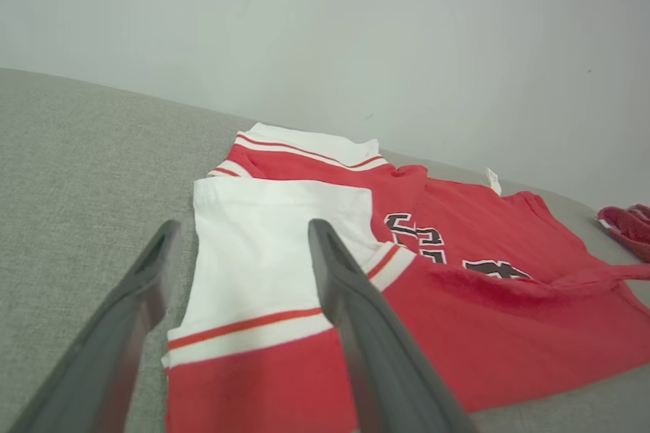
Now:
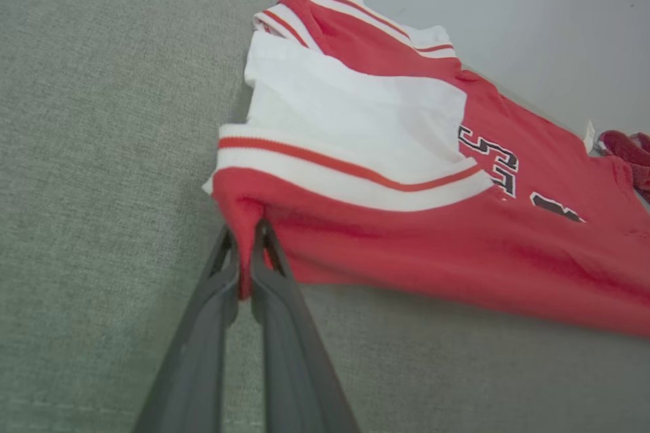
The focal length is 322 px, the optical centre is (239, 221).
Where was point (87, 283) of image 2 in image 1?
out of view
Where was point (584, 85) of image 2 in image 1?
[555, 152]
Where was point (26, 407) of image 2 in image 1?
out of view
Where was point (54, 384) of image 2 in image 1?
out of view
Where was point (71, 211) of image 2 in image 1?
out of view
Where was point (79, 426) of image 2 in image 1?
out of view
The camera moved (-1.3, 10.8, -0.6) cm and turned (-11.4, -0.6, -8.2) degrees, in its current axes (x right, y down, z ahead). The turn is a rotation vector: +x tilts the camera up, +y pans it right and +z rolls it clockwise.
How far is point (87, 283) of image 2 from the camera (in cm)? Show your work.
Match in image 1: out of view, so can't triangulate
Estimated depth ≈ 10.2 cm
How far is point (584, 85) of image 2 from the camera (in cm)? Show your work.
Match in image 1: (555, 152)
Lens distortion: too large to triangulate
Estimated depth ≈ 61.7 cm
